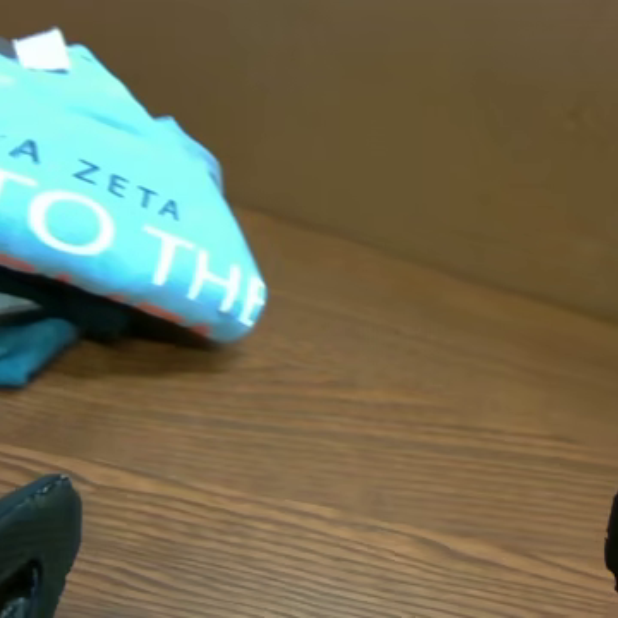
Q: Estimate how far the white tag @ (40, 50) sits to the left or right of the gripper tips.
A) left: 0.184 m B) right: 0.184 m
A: A) left: 0.184 m
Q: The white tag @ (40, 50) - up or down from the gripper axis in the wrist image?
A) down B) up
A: B) up
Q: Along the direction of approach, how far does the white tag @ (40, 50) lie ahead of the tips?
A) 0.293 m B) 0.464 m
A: A) 0.293 m
